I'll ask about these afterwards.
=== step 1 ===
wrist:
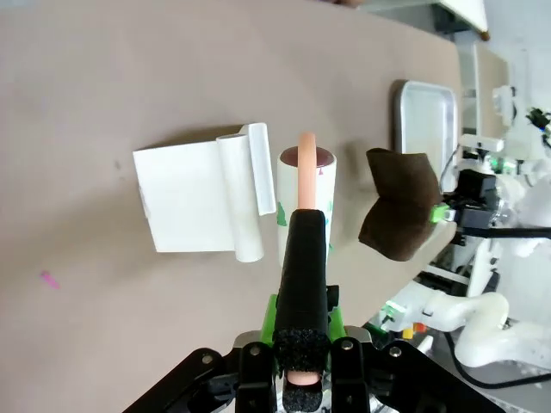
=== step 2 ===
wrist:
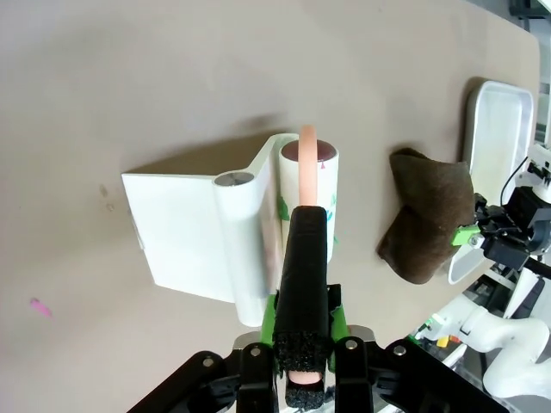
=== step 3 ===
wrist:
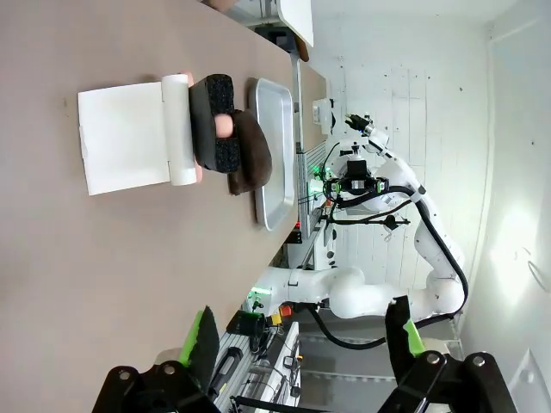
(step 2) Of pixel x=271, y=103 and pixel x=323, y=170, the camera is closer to pixel x=323, y=170.
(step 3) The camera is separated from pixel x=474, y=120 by 306 cm.
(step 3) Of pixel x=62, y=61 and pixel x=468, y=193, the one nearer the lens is pixel x=62, y=61.
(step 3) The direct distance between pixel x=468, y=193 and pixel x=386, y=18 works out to 233 cm.
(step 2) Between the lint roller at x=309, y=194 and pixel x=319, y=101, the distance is 12 cm.
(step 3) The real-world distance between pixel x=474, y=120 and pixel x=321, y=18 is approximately 220 cm.
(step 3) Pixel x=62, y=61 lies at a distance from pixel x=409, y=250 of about 396 cm.
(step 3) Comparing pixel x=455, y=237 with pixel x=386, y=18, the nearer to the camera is pixel x=386, y=18.
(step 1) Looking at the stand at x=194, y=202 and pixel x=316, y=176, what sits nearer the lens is pixel x=316, y=176.
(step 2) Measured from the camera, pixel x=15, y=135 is 16 cm away.
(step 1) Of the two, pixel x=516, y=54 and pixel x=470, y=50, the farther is pixel x=516, y=54.
